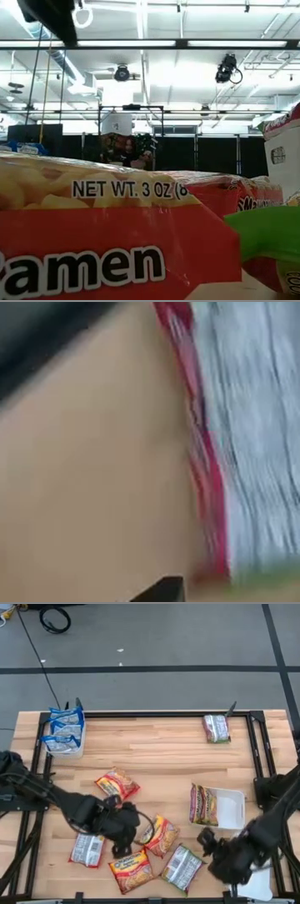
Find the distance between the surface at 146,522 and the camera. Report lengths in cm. 23.1 cm
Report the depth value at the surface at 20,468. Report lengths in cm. 23.2 cm
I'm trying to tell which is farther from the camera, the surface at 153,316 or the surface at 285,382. the surface at 153,316
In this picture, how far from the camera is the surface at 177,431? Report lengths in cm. 23.5 cm
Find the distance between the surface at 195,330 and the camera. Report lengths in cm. 21.2 cm
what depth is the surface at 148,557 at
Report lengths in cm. 22.9 cm
